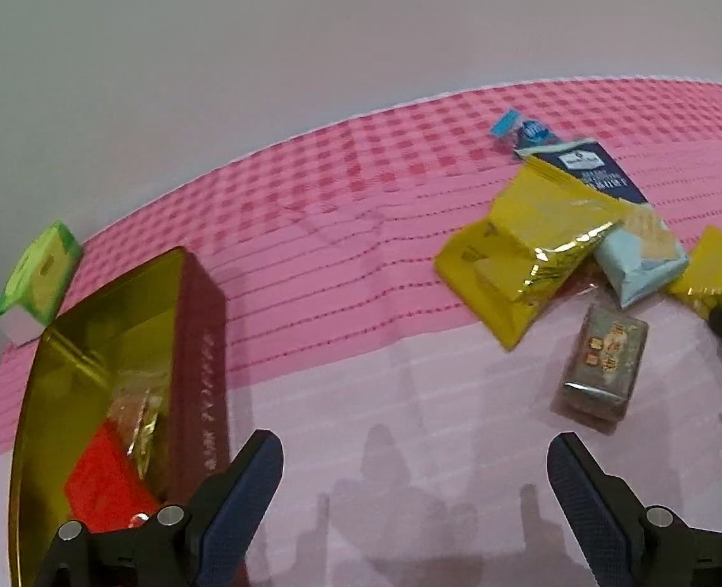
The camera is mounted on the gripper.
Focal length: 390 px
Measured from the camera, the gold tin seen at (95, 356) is 10.9 inches away.
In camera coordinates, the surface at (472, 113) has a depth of 13.9 inches.
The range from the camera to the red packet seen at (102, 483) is 6.2 inches.
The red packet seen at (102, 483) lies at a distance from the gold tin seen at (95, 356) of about 6.2 inches.
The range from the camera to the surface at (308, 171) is 14.1 inches.
